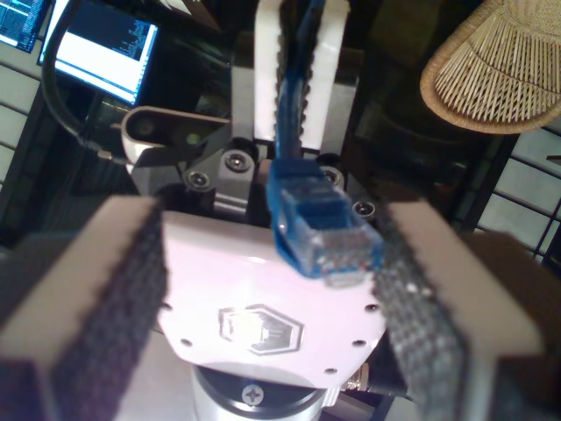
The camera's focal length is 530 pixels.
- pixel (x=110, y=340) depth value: 0.09 meters
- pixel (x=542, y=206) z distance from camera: 2.51 meters
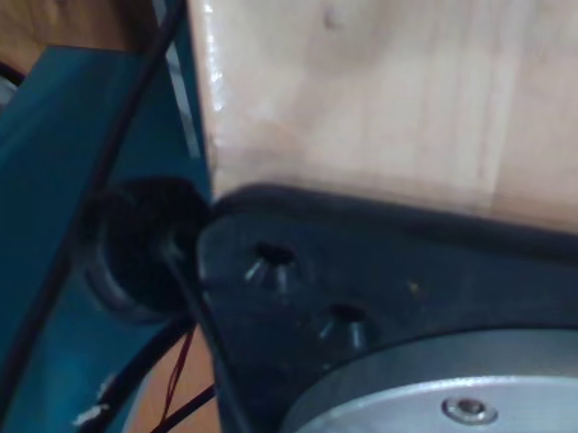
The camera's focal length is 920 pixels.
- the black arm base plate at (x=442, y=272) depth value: 0.13 meters
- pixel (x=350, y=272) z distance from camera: 0.14 meters
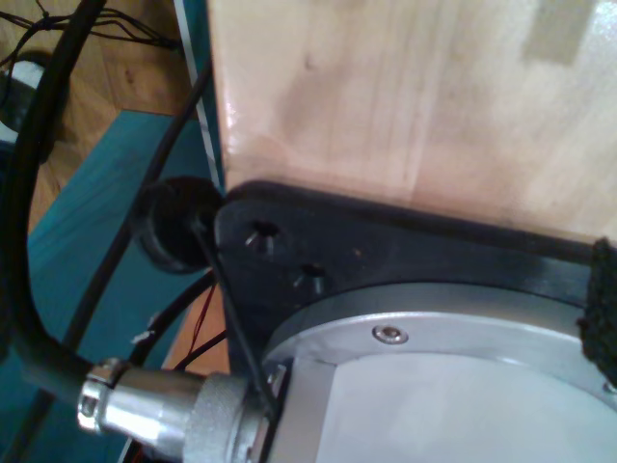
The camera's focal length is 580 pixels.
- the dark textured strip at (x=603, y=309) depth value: 0.12 meters
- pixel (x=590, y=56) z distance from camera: 0.09 meters
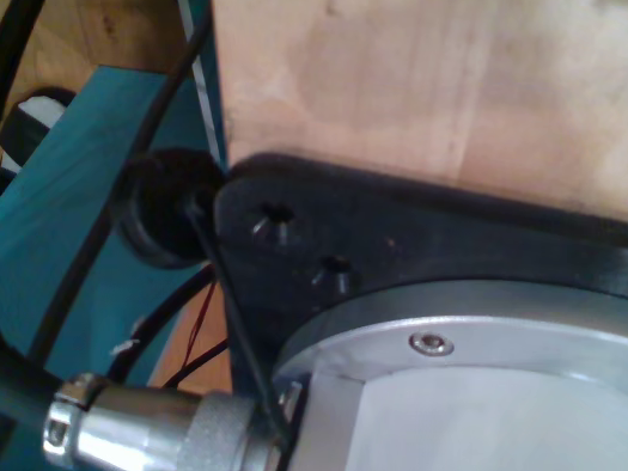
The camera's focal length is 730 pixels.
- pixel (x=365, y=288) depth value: 0.15 meters
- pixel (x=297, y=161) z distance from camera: 0.13 meters
